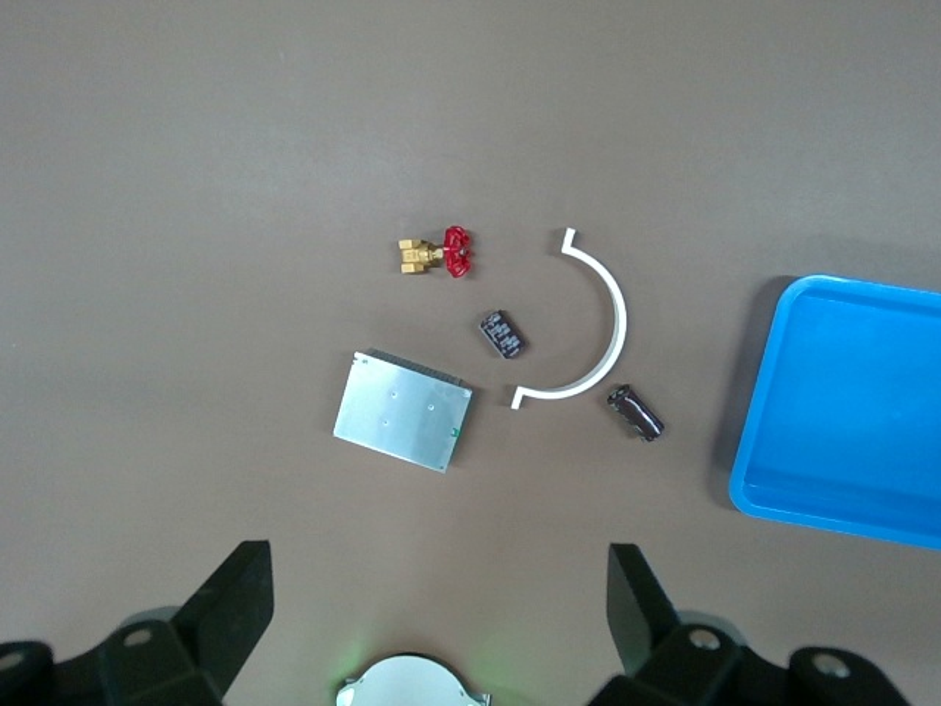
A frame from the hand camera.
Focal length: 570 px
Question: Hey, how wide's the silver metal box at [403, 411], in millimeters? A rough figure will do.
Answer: 129

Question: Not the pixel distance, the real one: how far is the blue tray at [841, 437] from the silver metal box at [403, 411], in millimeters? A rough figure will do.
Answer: 477

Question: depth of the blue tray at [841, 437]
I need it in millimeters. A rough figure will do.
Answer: 617

